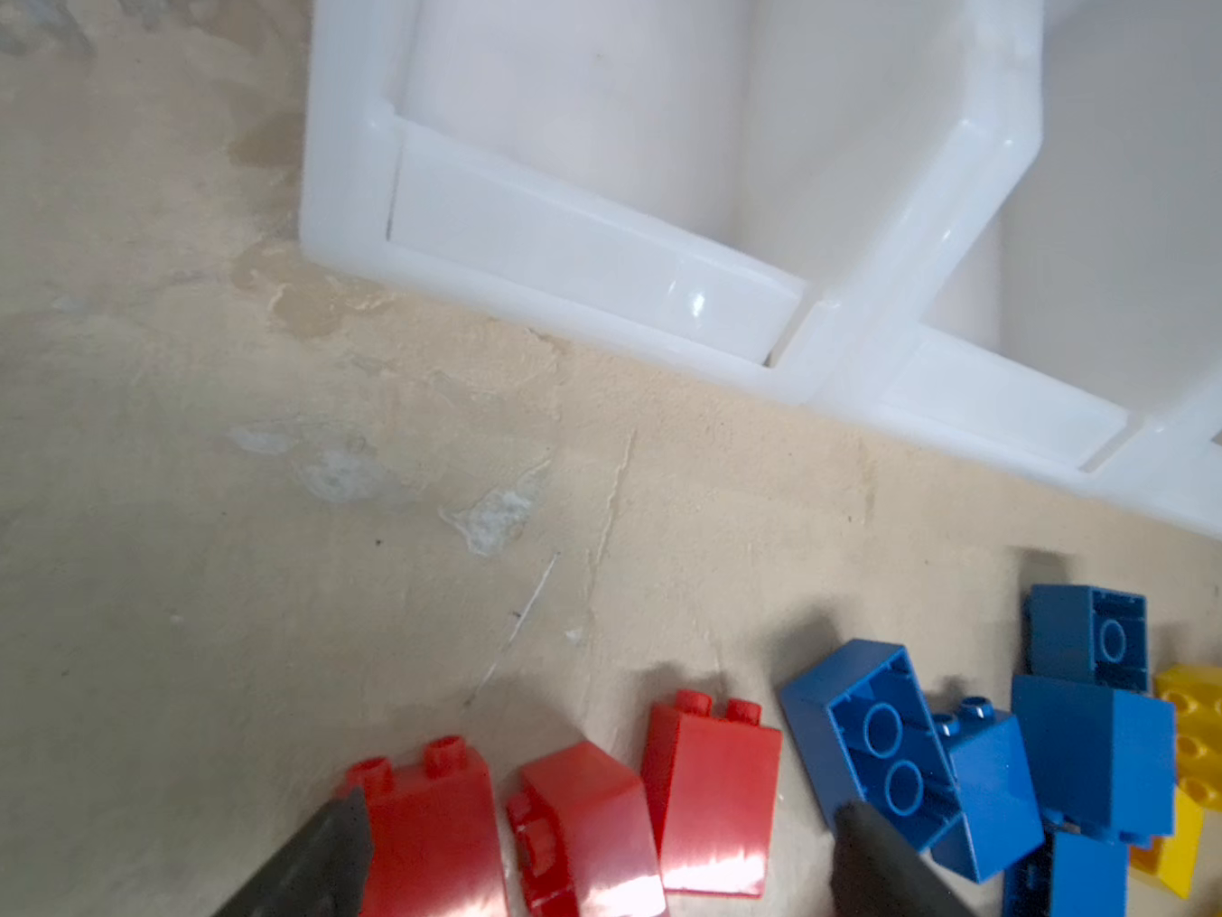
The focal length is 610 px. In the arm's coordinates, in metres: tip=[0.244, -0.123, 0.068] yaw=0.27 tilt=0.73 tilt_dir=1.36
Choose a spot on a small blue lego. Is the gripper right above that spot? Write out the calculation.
Small blue lego: pixel (1068, 883)
Going straight down, the gripper lands at: (502, 756)
Offset right in the picture ~ 0.184 m
Offset up in the picture ~ -0.051 m
Picture right, in the arm's axes = (cos(yaw), sin(yaw)) = (cos(0.27), sin(0.27)) = (0.964, 0.267)
Picture up, in the arm's axes = (-sin(yaw), cos(yaw)) = (-0.267, 0.964)
Move = offset right * picture right + offset up * picture up = 0.184 * (0.964, 0.267) + (-0.051) * (-0.267, 0.964) = (0.191, 0.000) m
Goal = tip + move = (0.244, -0.123) + (0.191, 0.000) = (0.435, -0.123) m
Distance to move = sqrt(0.191**2 + 0.000**2) = 0.191 m
Lined up (within 0.02 m)? 0.191 >= 0.02, so no
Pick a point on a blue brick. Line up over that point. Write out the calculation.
Blue brick: pixel (1086, 623)
Going straight down, the gripper lands at: (502, 756)
Offset right in the picture ~ 0.192 m
Offset up in the picture ~ 0.026 m
Picture right, in the arm's axes = (cos(yaw), sin(yaw)) = (cos(0.27), sin(0.27)) = (0.964, 0.267)
Picture up, in the arm's axes = (-sin(yaw), cos(yaw)) = (-0.267, 0.964)
Move = offset right * picture right + offset up * picture up = 0.192 * (0.964, 0.267) + 0.026 * (-0.267, 0.964) = (0.178, 0.076) m
Goal = tip + move = (0.244, -0.123) + (0.178, 0.076) = (0.422, -0.047) m
Distance to move = sqrt(0.178**2 + 0.076**2) = 0.194 m
Lined up before the move (within 0.02 m)? 0.194 >= 0.02, so no
